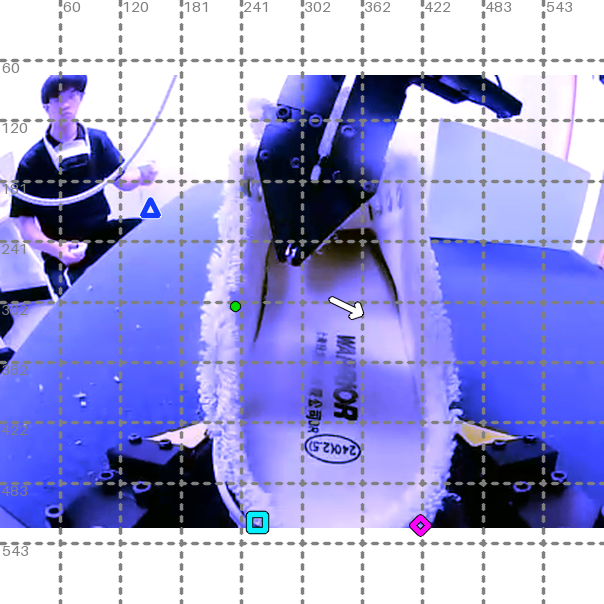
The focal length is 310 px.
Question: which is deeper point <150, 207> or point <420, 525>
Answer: point <150, 207>

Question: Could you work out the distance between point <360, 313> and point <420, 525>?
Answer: 9.9 cm

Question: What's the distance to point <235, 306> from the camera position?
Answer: 9.5 cm

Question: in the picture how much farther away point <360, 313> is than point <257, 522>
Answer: 8.2 cm

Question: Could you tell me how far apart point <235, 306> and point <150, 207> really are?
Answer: 153.0 cm

